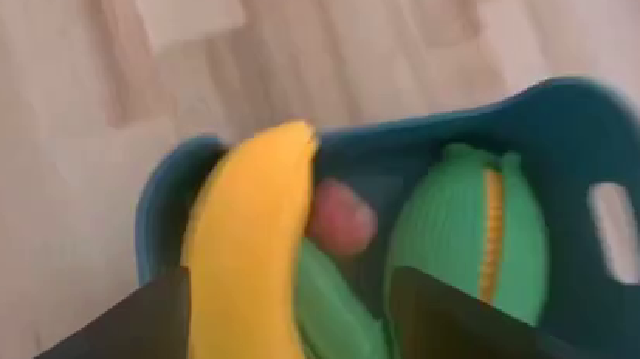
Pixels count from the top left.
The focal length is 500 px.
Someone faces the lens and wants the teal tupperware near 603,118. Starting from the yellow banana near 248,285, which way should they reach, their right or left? left
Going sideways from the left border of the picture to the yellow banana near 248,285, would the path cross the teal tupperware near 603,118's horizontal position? no
